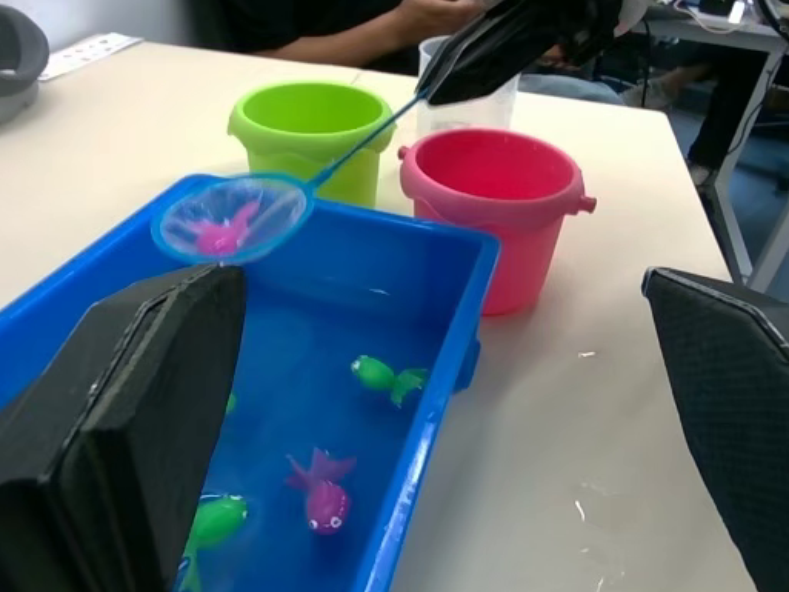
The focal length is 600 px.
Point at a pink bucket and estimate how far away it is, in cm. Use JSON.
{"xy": [503, 183], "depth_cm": 44.5}
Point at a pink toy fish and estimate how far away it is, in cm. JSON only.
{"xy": [326, 505], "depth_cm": 25.4}
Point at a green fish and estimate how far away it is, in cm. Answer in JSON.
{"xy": [374, 374], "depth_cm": 31.4}
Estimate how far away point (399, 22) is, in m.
1.013
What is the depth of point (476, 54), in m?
0.293
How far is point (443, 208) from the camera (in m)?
0.353
